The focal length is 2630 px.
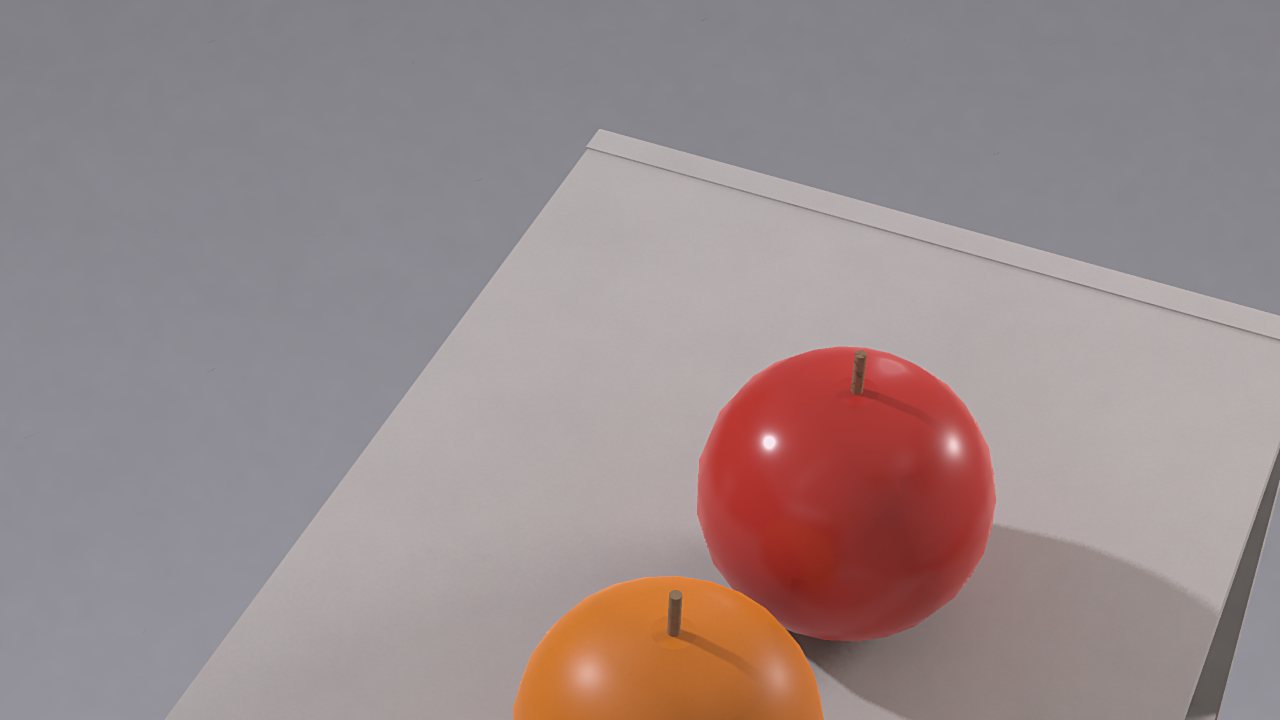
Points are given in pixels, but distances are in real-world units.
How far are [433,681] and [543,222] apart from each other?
0.159m

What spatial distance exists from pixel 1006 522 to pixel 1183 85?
2.260 m

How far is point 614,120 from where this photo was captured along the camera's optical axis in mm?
2704

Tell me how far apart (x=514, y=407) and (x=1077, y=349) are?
139mm

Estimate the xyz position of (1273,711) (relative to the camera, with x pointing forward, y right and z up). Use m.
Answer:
(2.124, 0.511, -0.284)

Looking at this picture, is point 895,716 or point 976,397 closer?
point 895,716

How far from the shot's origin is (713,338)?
64.4 centimetres

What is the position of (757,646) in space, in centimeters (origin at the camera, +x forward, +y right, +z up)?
(49.7, 2.2, -5.4)

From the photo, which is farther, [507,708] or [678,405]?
[678,405]

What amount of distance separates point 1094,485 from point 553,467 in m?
0.125

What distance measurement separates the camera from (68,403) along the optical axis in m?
2.358

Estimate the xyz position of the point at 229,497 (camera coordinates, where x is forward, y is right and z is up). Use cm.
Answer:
(227.4, -35.5, -11.9)

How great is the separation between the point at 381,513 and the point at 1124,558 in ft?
0.551

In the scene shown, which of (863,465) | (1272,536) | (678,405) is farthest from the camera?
(1272,536)

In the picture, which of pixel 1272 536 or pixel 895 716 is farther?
pixel 1272 536

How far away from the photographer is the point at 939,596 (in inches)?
21.50

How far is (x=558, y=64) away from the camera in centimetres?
277.7

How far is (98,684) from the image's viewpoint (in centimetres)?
210.9

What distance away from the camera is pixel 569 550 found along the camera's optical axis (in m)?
0.588

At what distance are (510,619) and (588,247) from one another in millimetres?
130

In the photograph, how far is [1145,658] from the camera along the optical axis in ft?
1.866

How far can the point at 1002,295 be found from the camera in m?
0.660

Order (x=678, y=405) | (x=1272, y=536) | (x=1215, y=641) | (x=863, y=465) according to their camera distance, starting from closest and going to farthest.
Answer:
(x=863, y=465) < (x=678, y=405) < (x=1215, y=641) < (x=1272, y=536)
